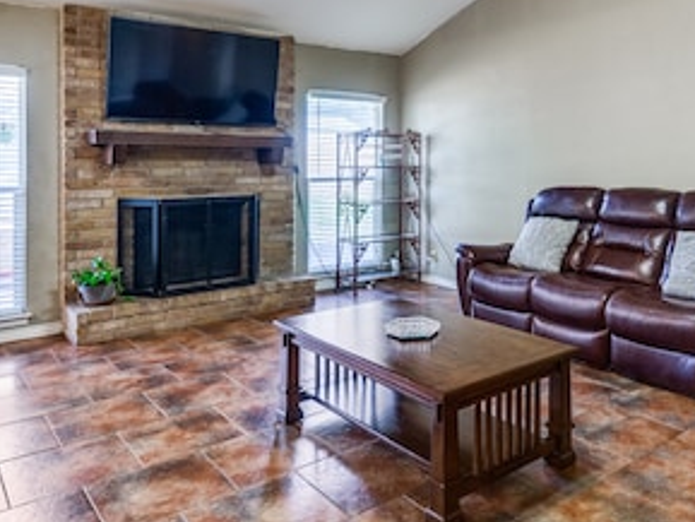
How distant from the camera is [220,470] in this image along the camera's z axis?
305cm

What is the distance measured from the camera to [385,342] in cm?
305

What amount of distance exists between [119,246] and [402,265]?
2716 millimetres

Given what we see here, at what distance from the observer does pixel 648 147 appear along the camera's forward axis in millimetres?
4450

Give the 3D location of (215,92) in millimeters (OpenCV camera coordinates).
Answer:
(-1037, -1380, 5540)

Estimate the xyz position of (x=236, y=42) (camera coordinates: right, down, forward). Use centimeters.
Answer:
(-89, -181, 555)

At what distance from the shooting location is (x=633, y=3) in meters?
4.36

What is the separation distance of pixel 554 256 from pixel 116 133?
10.6 ft

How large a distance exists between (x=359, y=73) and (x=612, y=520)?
16.4 ft

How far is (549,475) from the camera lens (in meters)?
2.80

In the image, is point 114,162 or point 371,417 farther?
point 114,162

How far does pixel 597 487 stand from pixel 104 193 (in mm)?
4052

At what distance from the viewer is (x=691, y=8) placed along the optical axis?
13.1ft

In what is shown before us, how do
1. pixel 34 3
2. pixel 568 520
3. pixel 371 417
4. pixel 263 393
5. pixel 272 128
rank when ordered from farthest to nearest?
pixel 272 128, pixel 34 3, pixel 263 393, pixel 371 417, pixel 568 520

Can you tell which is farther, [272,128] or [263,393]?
[272,128]

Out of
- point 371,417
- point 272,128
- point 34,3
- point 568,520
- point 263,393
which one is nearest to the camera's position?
point 568,520

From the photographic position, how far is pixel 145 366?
447 centimetres

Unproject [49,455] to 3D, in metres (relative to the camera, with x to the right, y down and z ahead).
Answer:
(-1.24, 0.80, 3.31)

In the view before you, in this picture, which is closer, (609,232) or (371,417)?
(371,417)

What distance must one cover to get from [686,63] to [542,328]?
6.63 ft

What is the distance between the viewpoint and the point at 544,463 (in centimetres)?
288

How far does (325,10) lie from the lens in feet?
18.1

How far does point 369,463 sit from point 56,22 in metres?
3.91
